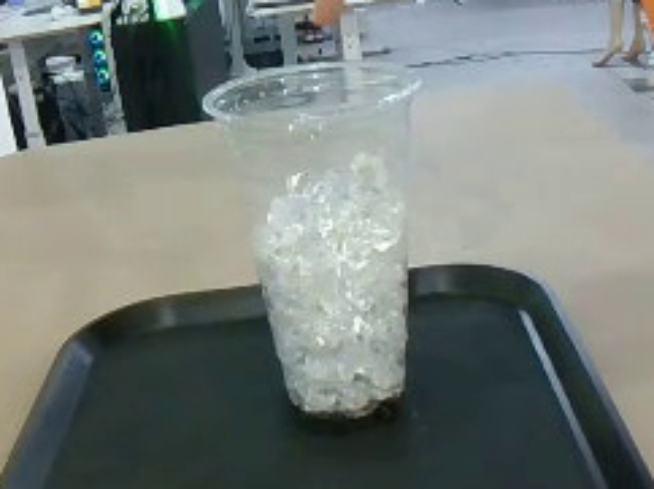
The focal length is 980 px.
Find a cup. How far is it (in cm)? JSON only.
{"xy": [314, 131], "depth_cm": 37.5}
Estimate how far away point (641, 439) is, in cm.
37.1
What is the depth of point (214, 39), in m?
3.208
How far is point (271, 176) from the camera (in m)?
0.381
